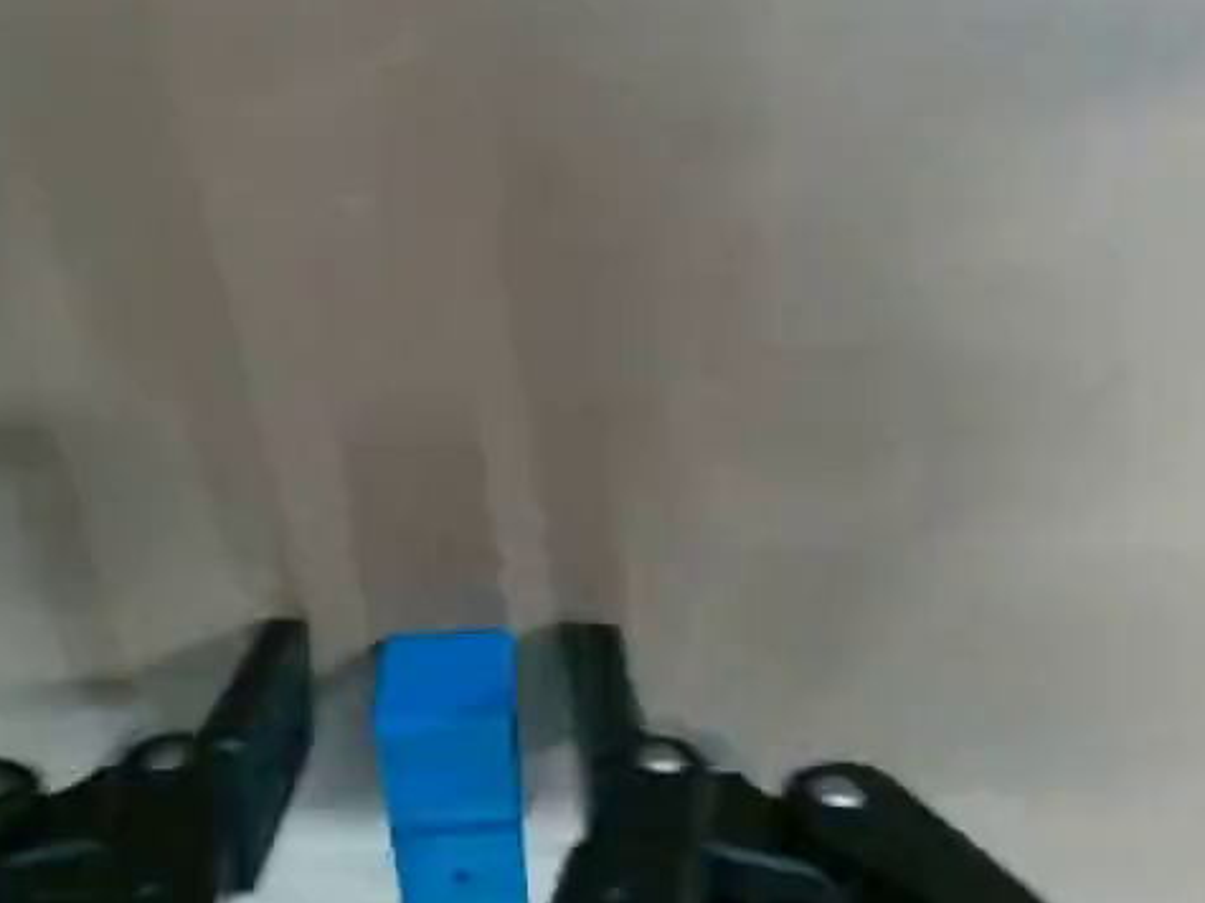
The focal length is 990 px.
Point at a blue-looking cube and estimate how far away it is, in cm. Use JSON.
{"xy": [450, 688], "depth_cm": 13.8}
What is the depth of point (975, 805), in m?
0.16
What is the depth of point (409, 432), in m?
0.14
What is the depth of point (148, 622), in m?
0.15
